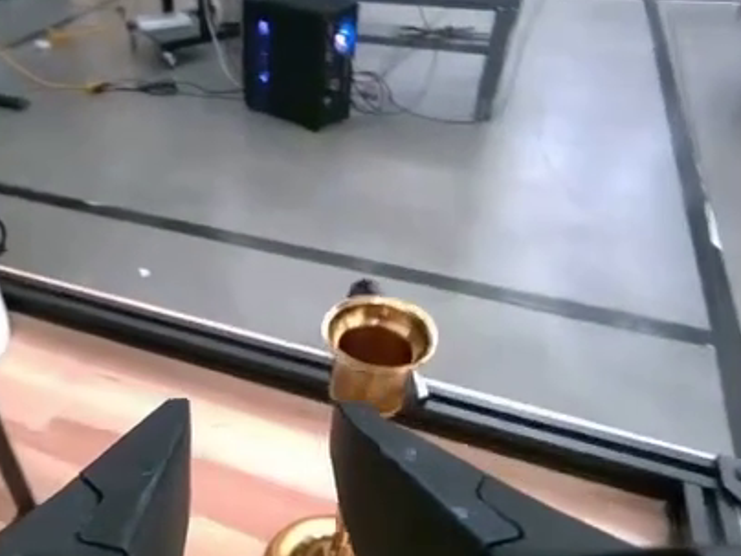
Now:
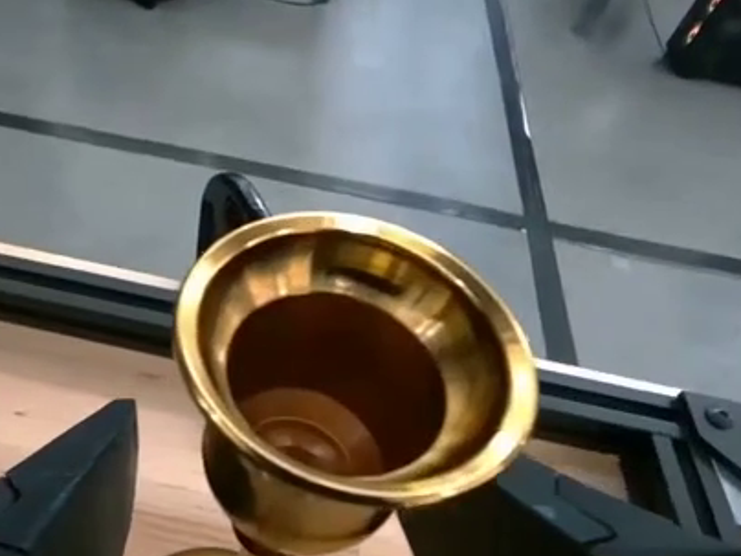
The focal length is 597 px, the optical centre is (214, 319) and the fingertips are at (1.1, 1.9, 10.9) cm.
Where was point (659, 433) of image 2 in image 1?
[691, 482]
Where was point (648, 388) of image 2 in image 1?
[695, 453]
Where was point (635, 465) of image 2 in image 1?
[676, 508]
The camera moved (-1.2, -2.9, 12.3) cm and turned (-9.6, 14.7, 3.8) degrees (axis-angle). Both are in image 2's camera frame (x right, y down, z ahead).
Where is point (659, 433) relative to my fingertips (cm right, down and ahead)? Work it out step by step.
Match in image 1: (691, 482)
Lens distortion: small
With the camera's turn undone = (691, 482) rotated by (9.6, -14.7, -3.8) degrees = (476, 340)
Disparity in x = 476 - 659 = -183 px
Pixels from centre = 476 - 214 = 262 px
Depth = (focal length * move right - pixels from centre * move ahead) / disparity = (597 * (-1.2) - 262 * 12.3) / (-183) = (-716.4 - 3222.6) / (-183) = -3939 / (-183) = 21.5 cm
Right of the camera: about 16.2 cm
Down from the camera: about 4.2 cm
Offset = (right, down, depth) - fingertips = (16.2, 4.2, 21.5) - (1.1, 1.9, 10.9) = (15.1, 2.3, 10.6) cm
Is that point where the fingertips would close? no
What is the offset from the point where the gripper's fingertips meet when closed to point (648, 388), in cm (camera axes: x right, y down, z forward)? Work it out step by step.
Match in image 1: (695, 453)
Lens distortion: small
With the camera's turn undone = (695, 453) rotated by (9.6, -14.7, -3.8) degrees = (479, 316)
Disparity in x = 479 - 648 = -169 px
Pixels from centre = 479 - 214 = 265 px
Depth = (focal length * move right - pixels from centre * move ahead) / disparity = (597 * (-1.2) - 265 * 12.3) / (-169) = (-716.4 - 3259.5) / (-169) = -3975.9 / (-169) = 23.5 cm
Right of the camera: about 17.3 cm
Down from the camera: about 2.8 cm
Offset = (right, down, depth) - fingertips = (17.3, 2.8, 23.5) - (1.1, 1.9, 10.9) = (16.2, 0.9, 12.6) cm
Is that point where the fingertips would close? no
